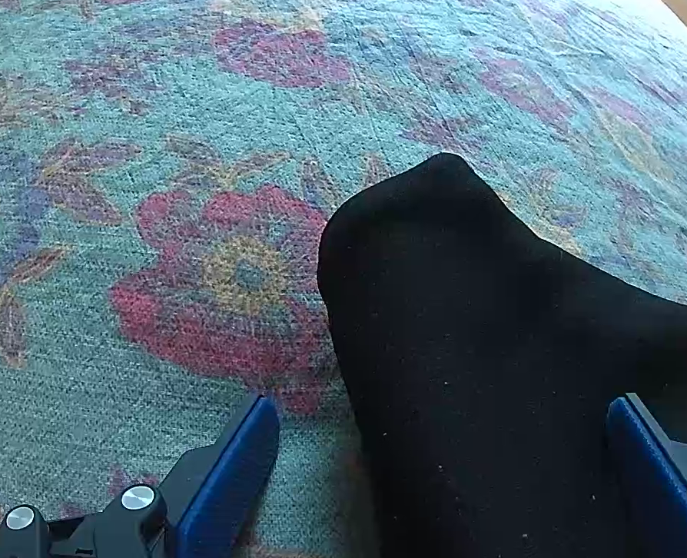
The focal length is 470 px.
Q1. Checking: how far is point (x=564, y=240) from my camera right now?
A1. 185 mm or so.

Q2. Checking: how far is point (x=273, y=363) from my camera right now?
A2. 118 mm or so.

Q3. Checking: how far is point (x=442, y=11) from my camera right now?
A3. 280 mm or so.

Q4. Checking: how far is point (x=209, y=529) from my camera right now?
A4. 76 mm or so.

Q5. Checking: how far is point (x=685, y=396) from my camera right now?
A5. 122 mm or so.

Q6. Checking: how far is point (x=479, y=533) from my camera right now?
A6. 83 mm or so.

